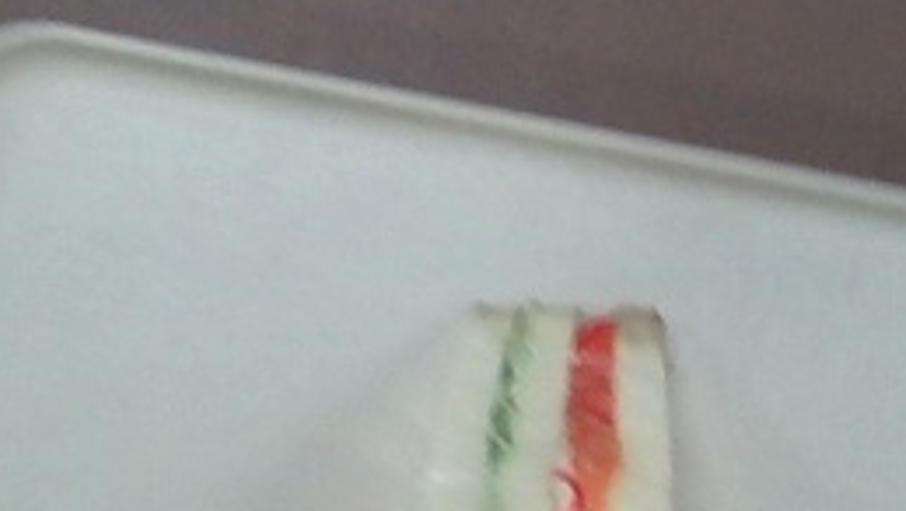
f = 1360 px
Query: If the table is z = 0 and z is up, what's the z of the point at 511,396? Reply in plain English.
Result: It's 3.4 cm up.
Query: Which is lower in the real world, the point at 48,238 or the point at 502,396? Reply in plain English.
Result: The point at 48,238 is lower.
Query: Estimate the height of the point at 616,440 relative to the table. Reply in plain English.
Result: Its height is 4.2 cm.
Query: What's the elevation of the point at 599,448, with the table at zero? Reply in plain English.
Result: It's 4.3 cm up.
